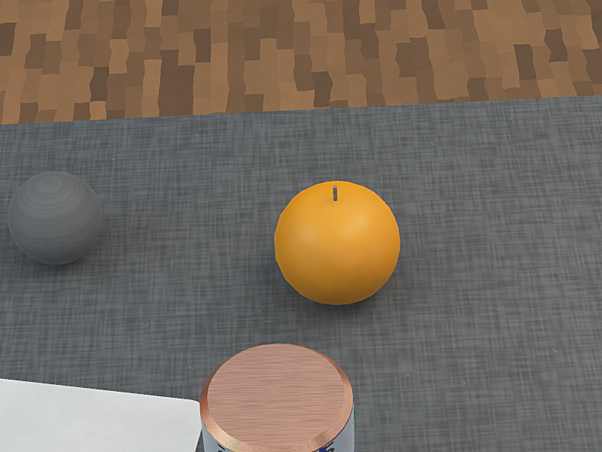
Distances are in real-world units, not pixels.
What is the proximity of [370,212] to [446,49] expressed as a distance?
1.732 meters

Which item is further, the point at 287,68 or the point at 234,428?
the point at 287,68

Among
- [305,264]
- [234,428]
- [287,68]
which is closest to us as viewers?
[234,428]

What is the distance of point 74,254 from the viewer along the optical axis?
3.381 ft

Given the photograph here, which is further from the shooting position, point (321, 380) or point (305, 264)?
point (305, 264)

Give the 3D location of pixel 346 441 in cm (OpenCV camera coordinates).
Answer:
(2.2, 10.3, 82.1)

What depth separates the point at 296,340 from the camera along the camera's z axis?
99.8cm

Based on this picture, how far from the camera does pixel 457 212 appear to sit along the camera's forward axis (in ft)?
3.521

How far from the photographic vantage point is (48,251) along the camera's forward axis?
1023 millimetres

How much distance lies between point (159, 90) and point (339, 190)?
1672mm

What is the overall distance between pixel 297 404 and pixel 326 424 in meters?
0.019

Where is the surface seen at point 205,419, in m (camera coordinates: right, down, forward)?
(-0.045, 0.092, 0.815)

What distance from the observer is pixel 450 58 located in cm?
266.7

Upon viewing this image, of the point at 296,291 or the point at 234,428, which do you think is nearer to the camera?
the point at 234,428

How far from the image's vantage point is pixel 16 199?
1.026 m

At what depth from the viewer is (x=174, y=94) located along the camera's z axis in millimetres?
2627

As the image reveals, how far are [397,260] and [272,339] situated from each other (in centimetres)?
9.9

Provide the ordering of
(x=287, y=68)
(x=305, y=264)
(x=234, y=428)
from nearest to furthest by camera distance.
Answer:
(x=234, y=428) → (x=305, y=264) → (x=287, y=68)

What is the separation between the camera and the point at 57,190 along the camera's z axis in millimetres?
1019

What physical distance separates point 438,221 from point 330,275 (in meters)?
0.119

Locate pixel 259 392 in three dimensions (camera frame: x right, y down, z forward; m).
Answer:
(-0.020, 0.080, 0.823)

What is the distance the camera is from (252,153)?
1.123 metres

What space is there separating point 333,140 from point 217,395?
342 millimetres
